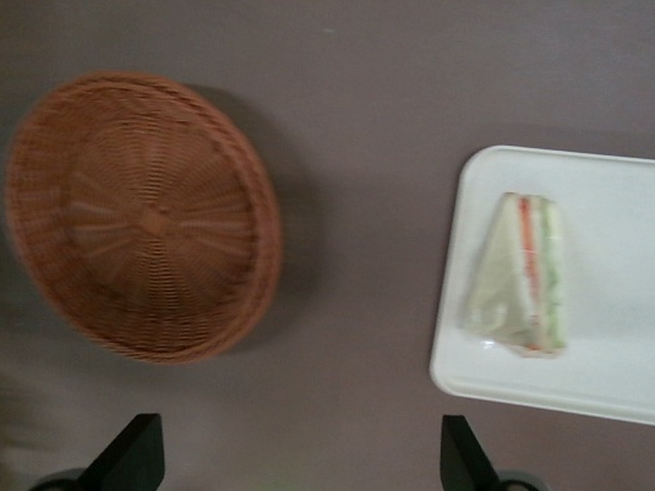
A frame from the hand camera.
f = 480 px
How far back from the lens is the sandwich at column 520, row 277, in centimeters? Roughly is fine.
Around 46cm.
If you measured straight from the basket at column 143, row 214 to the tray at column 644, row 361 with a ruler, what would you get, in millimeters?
Around 541mm.
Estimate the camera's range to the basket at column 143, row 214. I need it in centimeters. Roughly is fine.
Estimated at 51cm.
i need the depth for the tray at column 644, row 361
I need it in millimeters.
It's about 463mm away.
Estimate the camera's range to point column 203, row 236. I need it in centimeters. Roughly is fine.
About 51cm.
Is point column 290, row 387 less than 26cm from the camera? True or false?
false
